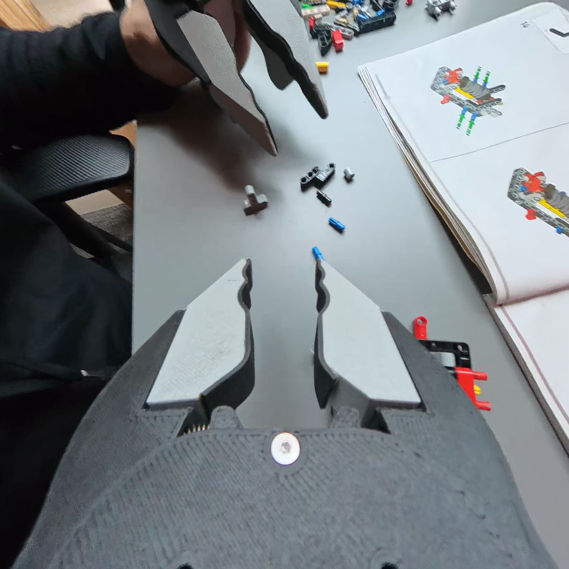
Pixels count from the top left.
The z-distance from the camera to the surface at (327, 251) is 20 centimeters.
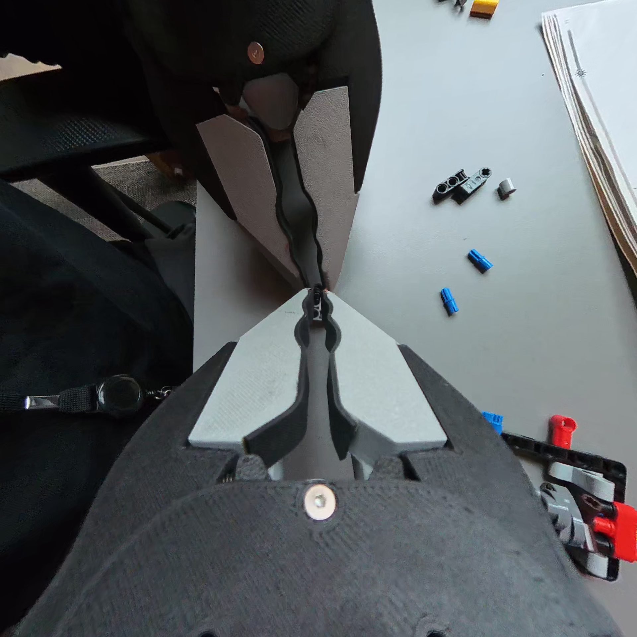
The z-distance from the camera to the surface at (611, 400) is 15 centimeters.
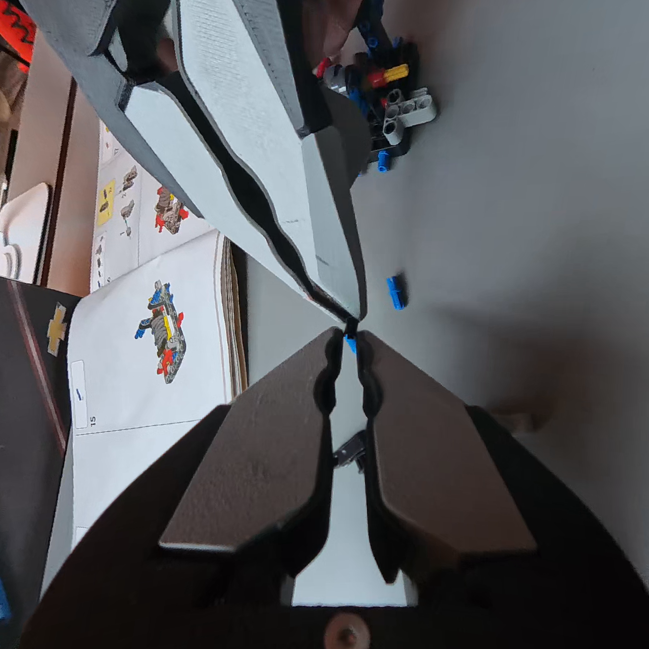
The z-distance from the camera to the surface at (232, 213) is 14 centimeters.
